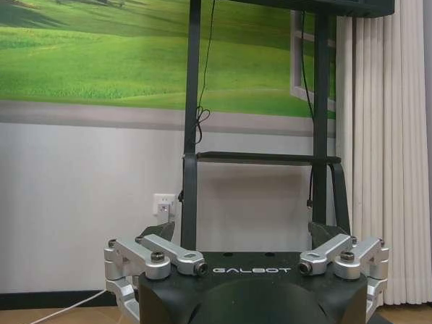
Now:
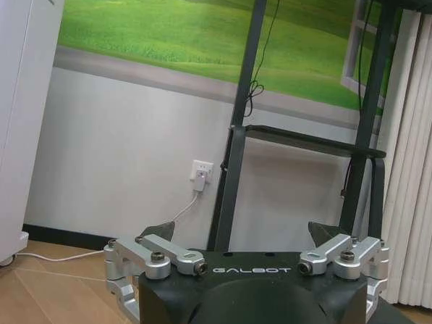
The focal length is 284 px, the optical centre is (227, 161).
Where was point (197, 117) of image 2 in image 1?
[150, 149]
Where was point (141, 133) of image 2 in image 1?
[95, 176]
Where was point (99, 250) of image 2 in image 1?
[68, 307]
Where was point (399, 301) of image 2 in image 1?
[384, 302]
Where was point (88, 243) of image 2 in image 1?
[54, 303]
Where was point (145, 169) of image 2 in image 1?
[105, 212]
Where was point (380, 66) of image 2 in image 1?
[323, 72]
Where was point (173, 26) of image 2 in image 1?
[112, 63]
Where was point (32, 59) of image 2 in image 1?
out of view
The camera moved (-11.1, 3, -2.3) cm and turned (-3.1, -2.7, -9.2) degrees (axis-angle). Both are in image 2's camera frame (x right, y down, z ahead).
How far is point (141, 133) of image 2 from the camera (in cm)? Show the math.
Same point in image 1: (95, 176)
Lens distortion: small
Corrected for the turn = (95, 176) rotated by (3.1, 2.7, 9.2) degrees = (111, 141)
Disparity in x = 111 - 141 = -30 px
Pixels from centre = 111 - 227 = -116 px
Depth = (focal length * move right - pixels from centre * move ahead) / disparity = (284 * (-11.1) - (-116) * (-2.3)) / (-30) = (-3152.4 - 266.8) / (-30) = -3419.2 / (-30) = 114.0 cm
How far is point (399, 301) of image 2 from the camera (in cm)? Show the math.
Same point in image 1: (384, 302)
Lens distortion: small
Corrected for the turn = (384, 302) rotated by (3.1, 2.7, 9.2) degrees = (374, 311)
Disparity in x = 374 - 399 = -25 px
Pixels from centre = 374 - 227 = 147 px
Depth = (focal length * move right - pixels from centre * move ahead) / disparity = (284 * (-11.1) - 147 * (-2.3)) / (-25) = (-3152.4 - (-338.1)) / (-25) = -2814.3 / (-25) = 112.6 cm
